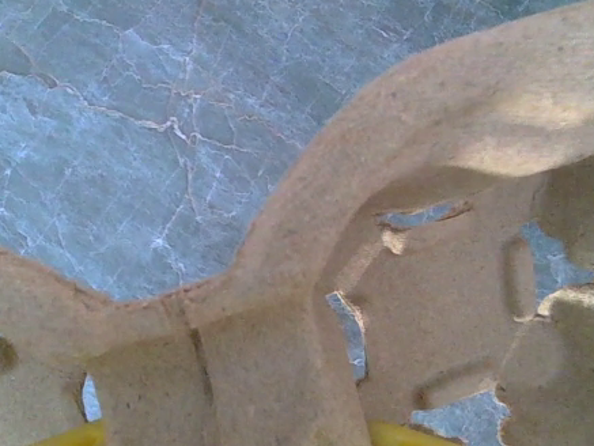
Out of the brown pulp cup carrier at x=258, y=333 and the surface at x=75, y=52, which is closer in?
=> the brown pulp cup carrier at x=258, y=333
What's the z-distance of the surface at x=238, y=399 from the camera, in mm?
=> 65 mm
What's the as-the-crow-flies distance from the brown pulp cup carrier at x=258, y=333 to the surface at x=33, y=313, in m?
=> 0.027 m
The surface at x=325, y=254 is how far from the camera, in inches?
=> 2.6 in
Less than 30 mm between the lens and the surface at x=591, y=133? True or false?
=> false
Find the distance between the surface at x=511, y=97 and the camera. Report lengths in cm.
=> 6.8 cm
